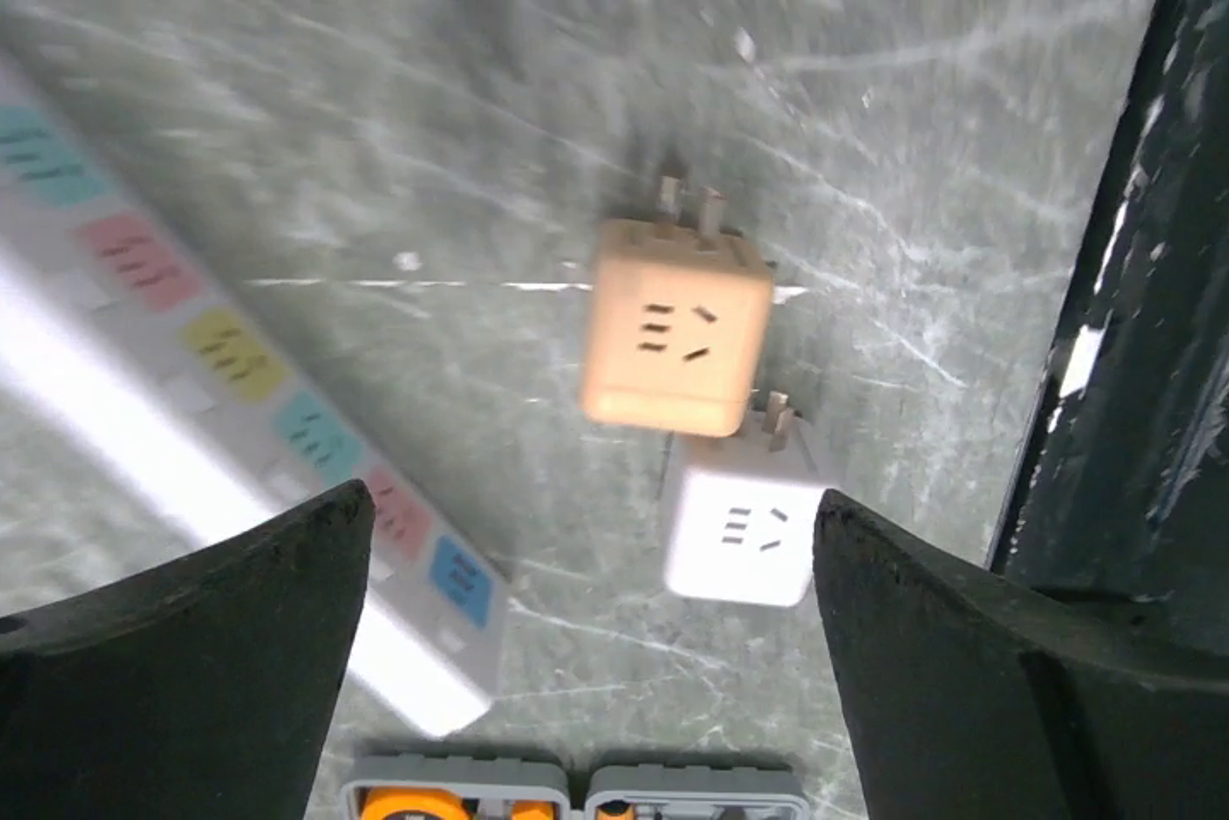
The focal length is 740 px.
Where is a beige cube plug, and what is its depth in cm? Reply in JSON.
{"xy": [681, 281], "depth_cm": 22.3}
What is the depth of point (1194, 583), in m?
0.345
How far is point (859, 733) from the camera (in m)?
0.119
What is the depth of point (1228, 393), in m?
0.299
